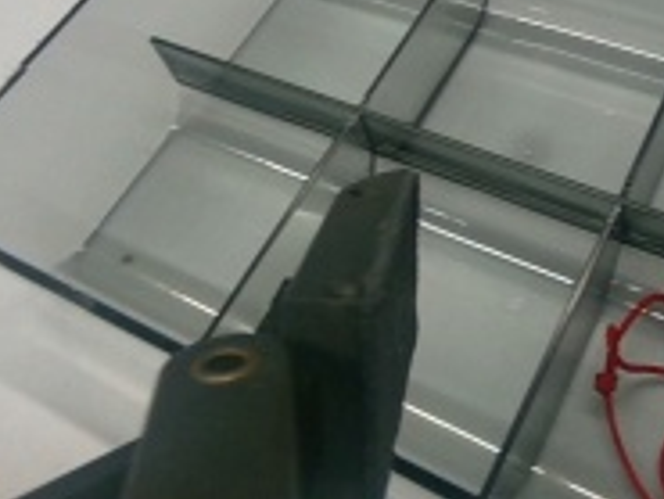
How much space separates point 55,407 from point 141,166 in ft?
0.198

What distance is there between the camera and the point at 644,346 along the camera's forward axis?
5.82 inches

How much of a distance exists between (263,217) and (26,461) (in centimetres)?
7.0

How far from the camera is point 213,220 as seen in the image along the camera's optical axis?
0.196 metres

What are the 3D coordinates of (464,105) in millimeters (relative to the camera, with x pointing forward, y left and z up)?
(188, -33, 35)

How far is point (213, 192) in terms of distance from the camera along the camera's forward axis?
0.200 metres

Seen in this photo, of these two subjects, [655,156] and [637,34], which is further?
[637,34]

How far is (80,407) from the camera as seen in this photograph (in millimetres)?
184

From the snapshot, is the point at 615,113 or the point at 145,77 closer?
the point at 615,113

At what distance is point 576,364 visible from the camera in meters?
0.149

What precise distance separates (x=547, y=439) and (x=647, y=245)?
44mm

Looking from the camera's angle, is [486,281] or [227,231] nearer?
[486,281]

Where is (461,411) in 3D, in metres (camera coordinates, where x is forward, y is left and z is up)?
(0.155, -0.026, -0.032)

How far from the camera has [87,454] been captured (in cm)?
17.8

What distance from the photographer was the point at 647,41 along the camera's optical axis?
0.179 metres

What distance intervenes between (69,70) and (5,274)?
2.23 inches

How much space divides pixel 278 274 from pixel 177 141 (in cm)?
6.3

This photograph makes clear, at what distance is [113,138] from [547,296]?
0.109 m

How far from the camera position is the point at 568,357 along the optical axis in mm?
144

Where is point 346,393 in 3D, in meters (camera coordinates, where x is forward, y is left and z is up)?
(0.075, -0.002, -0.013)

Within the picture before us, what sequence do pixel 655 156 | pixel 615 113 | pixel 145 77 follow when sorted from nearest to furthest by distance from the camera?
pixel 655 156, pixel 615 113, pixel 145 77

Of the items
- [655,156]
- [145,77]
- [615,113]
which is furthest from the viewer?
[145,77]

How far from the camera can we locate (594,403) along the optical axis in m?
0.147
